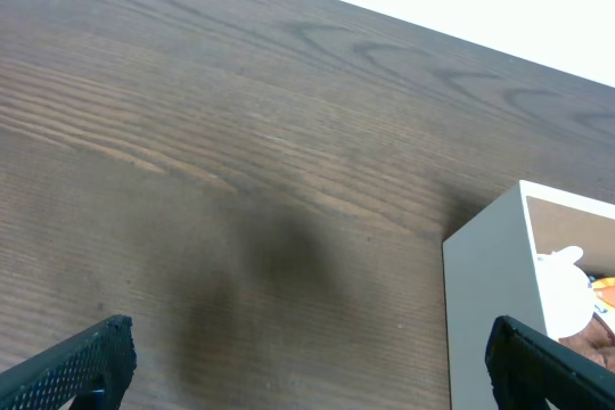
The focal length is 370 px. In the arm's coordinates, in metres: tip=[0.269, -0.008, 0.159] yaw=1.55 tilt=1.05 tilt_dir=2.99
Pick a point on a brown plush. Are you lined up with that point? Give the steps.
Brown plush: pixel (595, 343)
Where the gripper would land, going straight down: (240, 400)
Error right in the image: about 0.215 m
Error up in the image: about 0.032 m
Image right, in the arm's axes = (cos(yaw), sin(yaw)) = (cos(1.55), sin(1.55)) = (0.021, 1.000)
Image up, in the arm's axes = (-sin(yaw), cos(yaw)) = (-1.000, 0.021)
Move = error right * image right + error up * image up = 0.215 * (0.021, 1.000) + 0.032 * (-1.000, 0.021) = (-0.027, 0.216) m
New position = tip + move = (0.269, -0.008) + (-0.027, 0.216) = (0.242, 0.208) m
Distance to move = sqrt((-0.027)^2 + 0.216^2) = 0.218 m
Lined up (within 0.02 m)? 0.218 >= 0.02, so no
